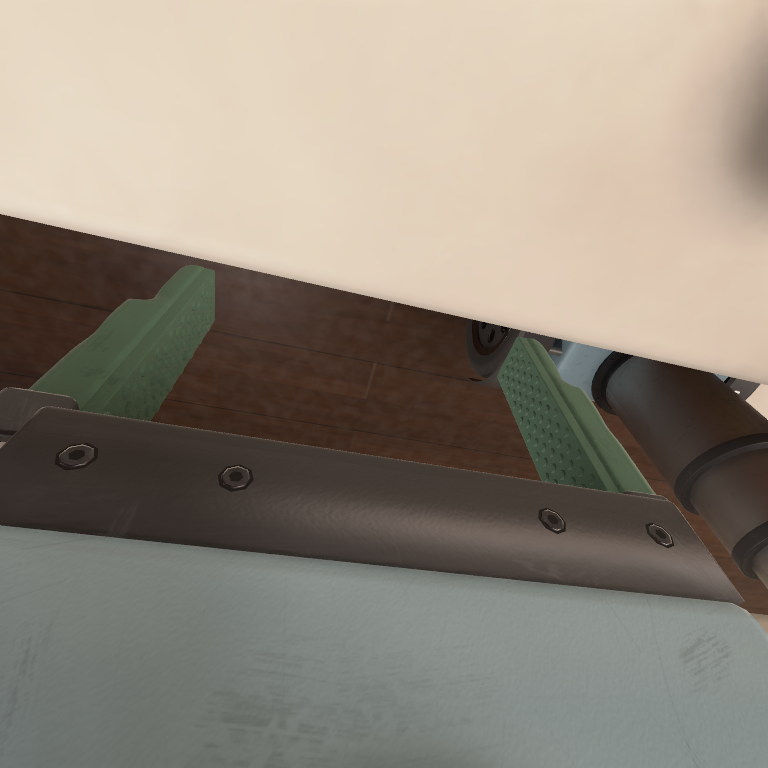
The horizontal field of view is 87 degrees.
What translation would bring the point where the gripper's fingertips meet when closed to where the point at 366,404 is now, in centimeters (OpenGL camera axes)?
(-5.0, -8.6, -113.5)

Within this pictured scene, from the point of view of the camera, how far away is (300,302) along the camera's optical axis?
1070mm

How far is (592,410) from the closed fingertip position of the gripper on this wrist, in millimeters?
80

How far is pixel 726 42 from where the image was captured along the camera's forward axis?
17.1cm

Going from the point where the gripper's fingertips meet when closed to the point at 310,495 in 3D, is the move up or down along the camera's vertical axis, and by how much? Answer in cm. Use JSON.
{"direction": "down", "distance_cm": 3.7}

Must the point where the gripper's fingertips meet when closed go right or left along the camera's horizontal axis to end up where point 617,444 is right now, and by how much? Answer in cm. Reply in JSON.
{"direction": "right", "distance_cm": 7.0}

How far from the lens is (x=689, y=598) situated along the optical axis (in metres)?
0.062

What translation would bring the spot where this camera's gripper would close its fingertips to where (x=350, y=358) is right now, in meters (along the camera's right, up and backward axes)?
(-0.092, 0.053, -1.029)

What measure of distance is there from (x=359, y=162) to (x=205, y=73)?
7.3cm

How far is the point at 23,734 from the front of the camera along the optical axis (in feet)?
0.108

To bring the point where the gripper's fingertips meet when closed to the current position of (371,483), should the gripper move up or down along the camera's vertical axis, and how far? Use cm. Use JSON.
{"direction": "down", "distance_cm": 3.6}

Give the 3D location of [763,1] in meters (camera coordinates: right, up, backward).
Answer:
(0.154, 0.155, -0.164)

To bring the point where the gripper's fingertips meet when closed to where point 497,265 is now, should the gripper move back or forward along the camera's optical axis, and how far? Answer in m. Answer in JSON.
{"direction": "forward", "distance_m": 0.076}

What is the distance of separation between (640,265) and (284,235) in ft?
0.652

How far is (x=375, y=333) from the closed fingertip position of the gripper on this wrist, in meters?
0.989

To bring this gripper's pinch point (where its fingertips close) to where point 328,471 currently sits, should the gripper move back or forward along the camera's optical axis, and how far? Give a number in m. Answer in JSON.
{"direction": "back", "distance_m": 0.088}

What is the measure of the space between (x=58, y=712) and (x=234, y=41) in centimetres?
21.7

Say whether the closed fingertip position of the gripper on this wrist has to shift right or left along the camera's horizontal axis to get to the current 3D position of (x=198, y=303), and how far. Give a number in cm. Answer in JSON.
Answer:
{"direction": "left", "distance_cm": 5.1}

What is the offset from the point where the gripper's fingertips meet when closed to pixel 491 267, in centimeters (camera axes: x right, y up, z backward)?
(6.6, 4.5, -7.7)

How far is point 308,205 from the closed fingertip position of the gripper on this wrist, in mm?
94
